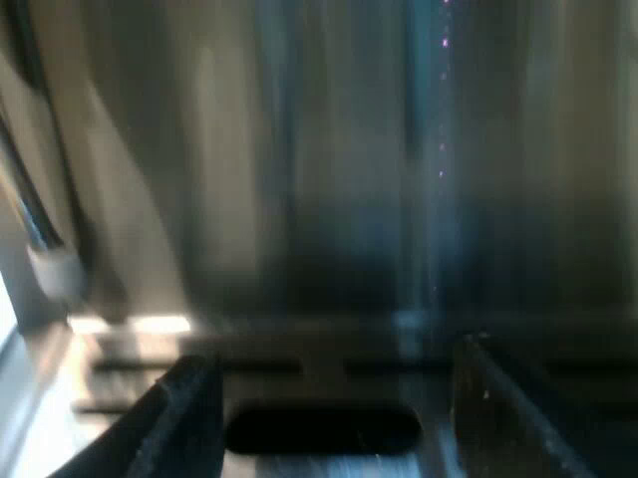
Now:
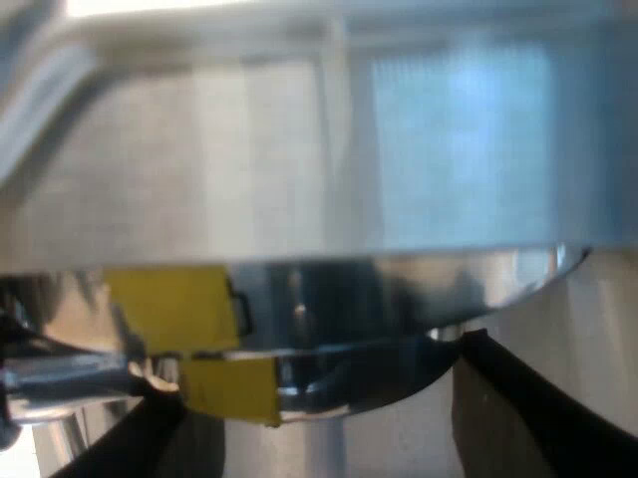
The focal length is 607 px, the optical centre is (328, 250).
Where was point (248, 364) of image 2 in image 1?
out of view
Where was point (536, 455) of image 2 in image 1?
on the gripper
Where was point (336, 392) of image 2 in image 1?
out of view
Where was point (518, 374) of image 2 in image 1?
on the gripper
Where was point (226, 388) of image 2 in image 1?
out of view
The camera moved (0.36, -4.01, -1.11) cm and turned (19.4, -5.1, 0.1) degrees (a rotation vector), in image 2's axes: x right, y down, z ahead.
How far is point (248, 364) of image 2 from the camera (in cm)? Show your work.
In image 1: out of view, so can't triangulate
Estimated depth ≈ 8.7 cm
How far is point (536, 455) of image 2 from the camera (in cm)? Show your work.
In image 1: it moves with the camera, so can't triangulate
Estimated depth ≈ 7.9 cm
